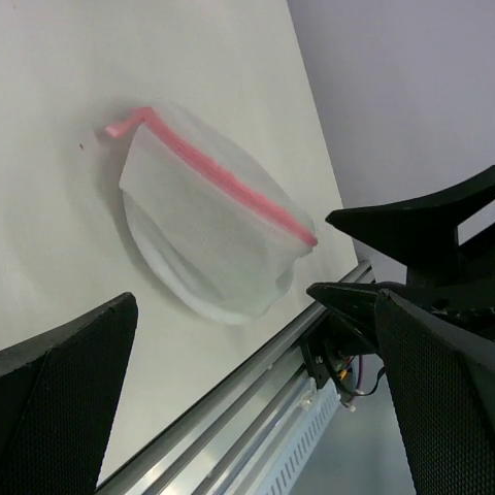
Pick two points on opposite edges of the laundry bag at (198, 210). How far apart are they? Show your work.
Actual size: about 17.9 cm
Edges: (116, 124), (281, 296)
Size in the image = sqrt((281 - 116)^2 + (296 - 124)^2) = 238 px
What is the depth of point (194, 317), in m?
0.34
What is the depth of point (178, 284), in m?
0.30
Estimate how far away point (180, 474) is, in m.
0.29
